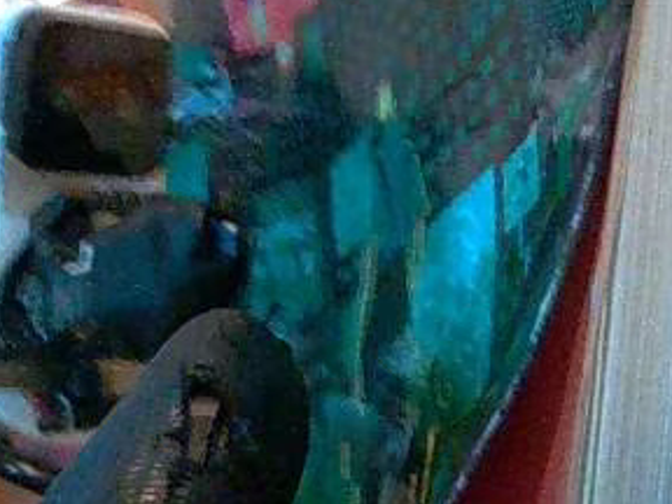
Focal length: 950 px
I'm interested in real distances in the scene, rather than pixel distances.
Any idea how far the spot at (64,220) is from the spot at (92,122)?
1.0 inches
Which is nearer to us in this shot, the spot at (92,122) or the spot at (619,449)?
The spot at (619,449)
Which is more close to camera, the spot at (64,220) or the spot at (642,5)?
The spot at (642,5)
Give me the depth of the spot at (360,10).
5.4 inches
